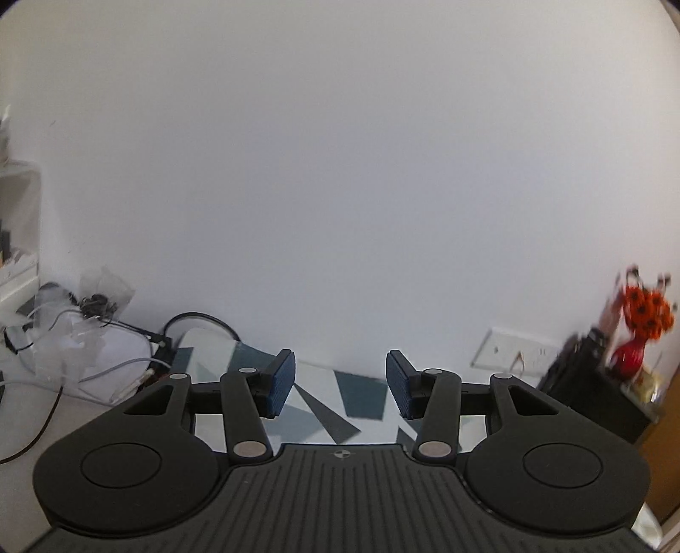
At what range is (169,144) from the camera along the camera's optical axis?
379 millimetres

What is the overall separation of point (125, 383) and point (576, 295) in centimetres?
92.3

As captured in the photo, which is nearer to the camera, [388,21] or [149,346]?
[388,21]

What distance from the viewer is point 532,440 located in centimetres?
5.7

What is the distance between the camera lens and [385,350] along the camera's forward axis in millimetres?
575

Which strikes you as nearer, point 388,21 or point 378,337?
point 388,21

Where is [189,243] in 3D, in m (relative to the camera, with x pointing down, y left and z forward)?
(-0.058, 0.233, 0.449)

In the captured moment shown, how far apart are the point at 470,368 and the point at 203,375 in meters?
0.525

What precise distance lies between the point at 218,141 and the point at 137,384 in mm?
357

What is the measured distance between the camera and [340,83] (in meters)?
0.382

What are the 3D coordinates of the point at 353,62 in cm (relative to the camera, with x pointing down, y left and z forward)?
(-30.4, -1.7, 36.6)

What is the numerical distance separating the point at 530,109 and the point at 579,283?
43.3 cm

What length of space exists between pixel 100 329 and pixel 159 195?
0.228 meters

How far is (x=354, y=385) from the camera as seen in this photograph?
527 millimetres

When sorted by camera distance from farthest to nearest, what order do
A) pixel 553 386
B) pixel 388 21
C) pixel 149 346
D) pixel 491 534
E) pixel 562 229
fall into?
pixel 553 386
pixel 562 229
pixel 149 346
pixel 388 21
pixel 491 534

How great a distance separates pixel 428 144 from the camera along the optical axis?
0.444 meters

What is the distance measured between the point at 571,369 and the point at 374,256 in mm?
612

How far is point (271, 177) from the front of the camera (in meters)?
0.432

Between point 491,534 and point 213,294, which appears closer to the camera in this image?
point 491,534

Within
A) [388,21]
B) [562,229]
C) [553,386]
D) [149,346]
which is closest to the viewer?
[388,21]

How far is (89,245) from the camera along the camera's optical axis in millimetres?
410

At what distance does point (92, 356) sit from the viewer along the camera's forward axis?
0.346 m

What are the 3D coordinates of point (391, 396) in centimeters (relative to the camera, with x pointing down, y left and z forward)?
(20.1, -8.8, 53.1)
